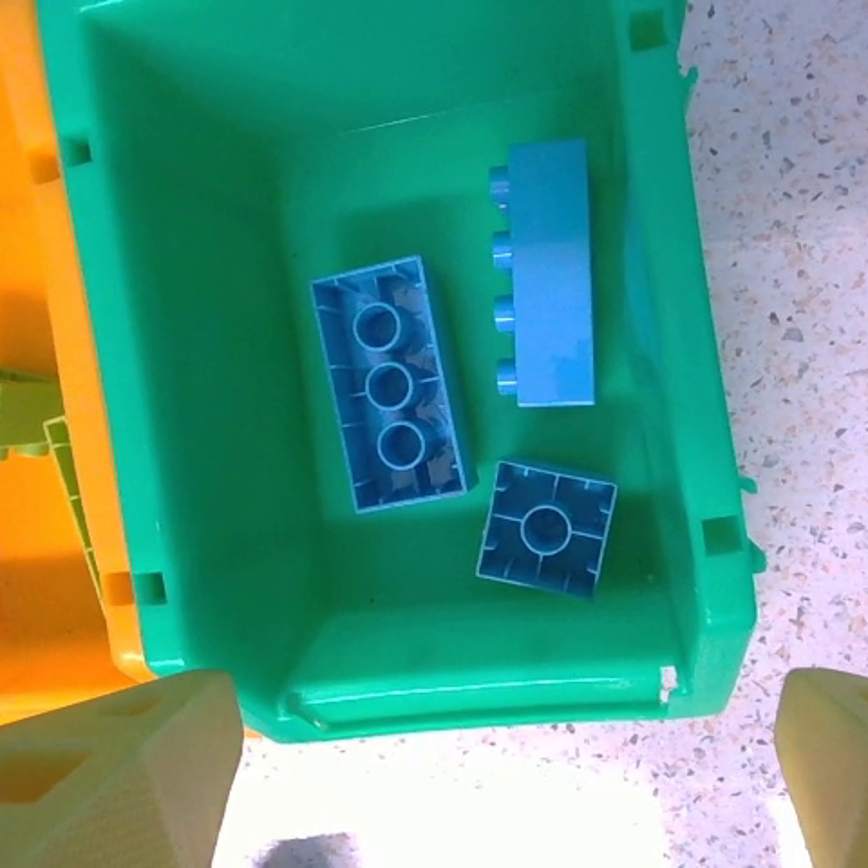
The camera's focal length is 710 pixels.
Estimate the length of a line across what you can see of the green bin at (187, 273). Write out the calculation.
Real span ≈ 11.9 cm
Opposite edges: (104, 395), (710, 311)
Span in pixels = √((710 − 104)² + (395 − 311)²) = 612 px
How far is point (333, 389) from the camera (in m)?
0.19
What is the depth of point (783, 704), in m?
0.09
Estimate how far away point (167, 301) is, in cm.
15.2
